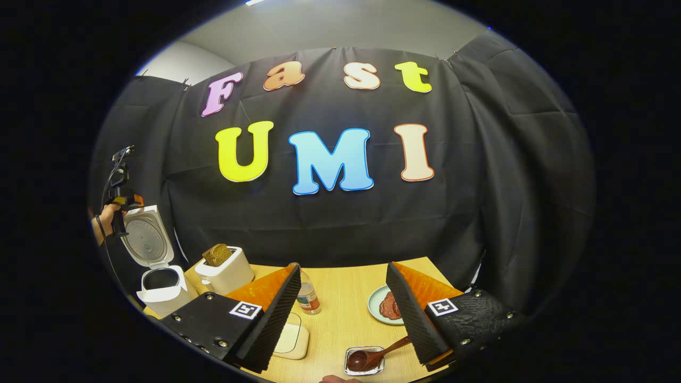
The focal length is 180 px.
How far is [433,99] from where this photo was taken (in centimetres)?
68.7

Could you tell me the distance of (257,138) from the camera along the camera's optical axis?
0.690 metres

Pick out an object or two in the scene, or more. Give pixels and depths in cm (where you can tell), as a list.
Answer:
- cooker (154,260)
- tabletop (346,314): 38.9 cm
- water bottle (305,295)
- small clear dish (379,367)

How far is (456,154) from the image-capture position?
68.7 centimetres

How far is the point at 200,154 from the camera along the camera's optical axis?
629 mm

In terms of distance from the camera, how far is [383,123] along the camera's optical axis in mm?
711

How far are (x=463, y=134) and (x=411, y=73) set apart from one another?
0.505 metres

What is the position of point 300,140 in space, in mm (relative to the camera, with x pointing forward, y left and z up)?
(710, 181, 267)

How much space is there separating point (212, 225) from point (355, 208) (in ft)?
2.441

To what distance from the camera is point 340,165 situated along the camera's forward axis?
28.44 inches

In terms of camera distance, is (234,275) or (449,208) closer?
(234,275)

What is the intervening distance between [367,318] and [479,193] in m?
0.798

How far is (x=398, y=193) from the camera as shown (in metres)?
0.721

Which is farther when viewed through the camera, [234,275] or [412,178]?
[412,178]

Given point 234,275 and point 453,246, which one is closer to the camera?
point 234,275

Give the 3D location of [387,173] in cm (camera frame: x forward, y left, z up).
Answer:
(72.0, -19.7, 10.2)

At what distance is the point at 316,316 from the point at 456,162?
91.7 centimetres

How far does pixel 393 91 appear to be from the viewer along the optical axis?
0.702 meters
